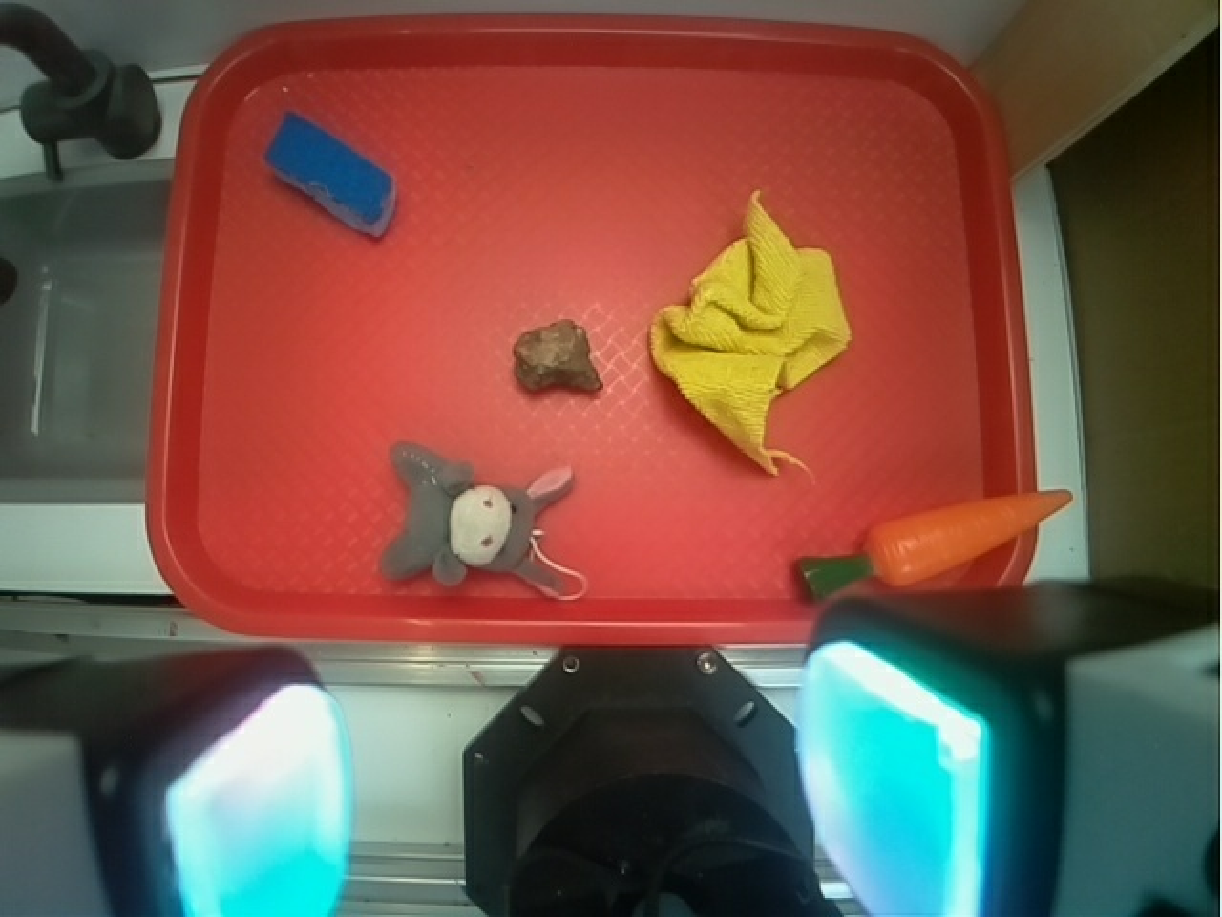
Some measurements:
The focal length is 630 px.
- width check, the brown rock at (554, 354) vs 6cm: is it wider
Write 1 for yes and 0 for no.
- 0
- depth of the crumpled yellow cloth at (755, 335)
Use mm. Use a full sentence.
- From the lens, the crumpled yellow cloth at (755, 335) is about 276mm away.
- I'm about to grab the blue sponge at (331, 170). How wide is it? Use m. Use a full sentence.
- The width across the blue sponge at (331, 170) works out to 0.030m.
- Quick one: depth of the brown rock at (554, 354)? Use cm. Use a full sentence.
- The distance between the lens and the brown rock at (554, 354) is 26.7cm.
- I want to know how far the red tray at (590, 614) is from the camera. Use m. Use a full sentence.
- Measured from the camera, the red tray at (590, 614) is 0.281m away.
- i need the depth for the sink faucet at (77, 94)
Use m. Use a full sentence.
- In this image, the depth of the sink faucet at (77, 94) is roughly 0.266m.
